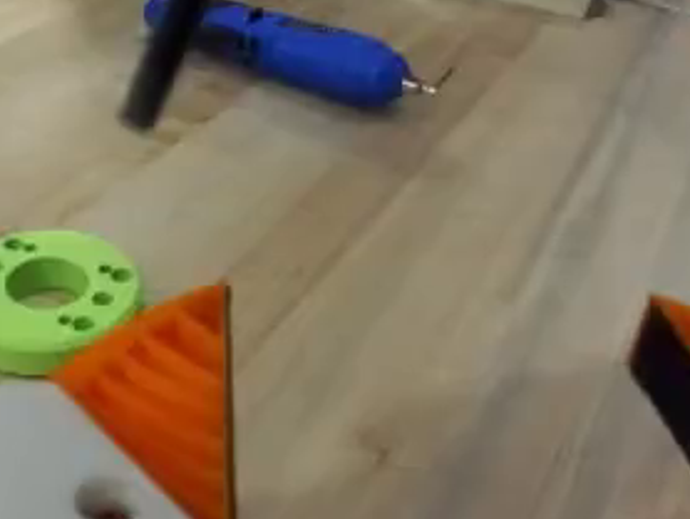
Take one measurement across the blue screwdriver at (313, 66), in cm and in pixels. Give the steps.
True size ≈ 4.7 cm
Edges: (306, 91), (327, 24)
Size in the image = sqrt((327 - 306)^2 + (91 - 24)^2) = 70 px
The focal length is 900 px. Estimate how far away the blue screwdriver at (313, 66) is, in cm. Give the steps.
Depth = focal length * true size / size in the image = 900 * 4.7 / 70 = 60.4 cm
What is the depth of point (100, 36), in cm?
69.3
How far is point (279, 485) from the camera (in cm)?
36.3
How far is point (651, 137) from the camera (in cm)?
62.8
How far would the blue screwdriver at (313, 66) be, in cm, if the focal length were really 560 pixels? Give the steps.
Depth = focal length * true size / size in the image = 560 * 4.7 / 70 = 37.6 cm
